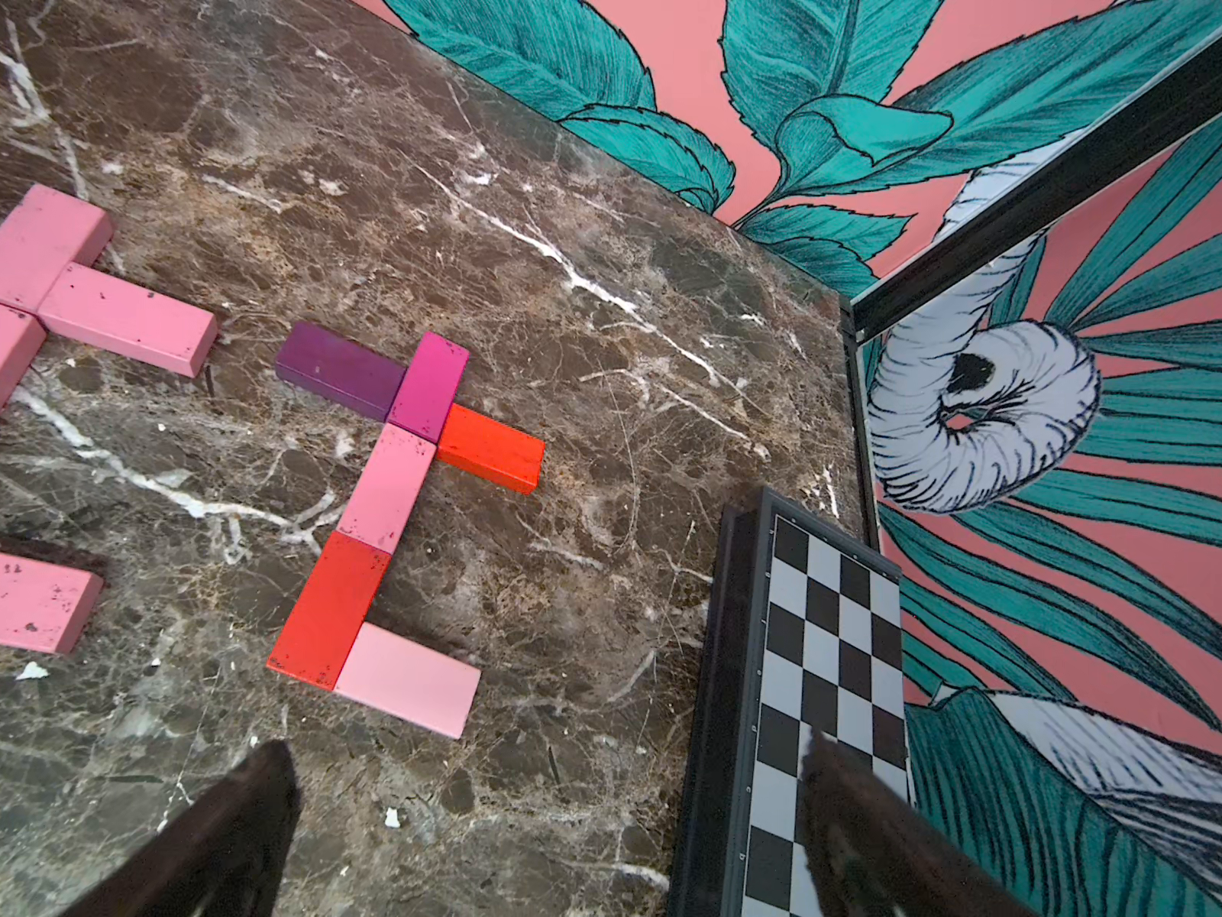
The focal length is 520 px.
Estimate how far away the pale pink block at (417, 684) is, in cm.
23.6
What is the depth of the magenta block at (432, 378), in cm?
31.3
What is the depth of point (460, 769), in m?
0.25
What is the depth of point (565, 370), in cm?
35.4
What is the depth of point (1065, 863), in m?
0.32
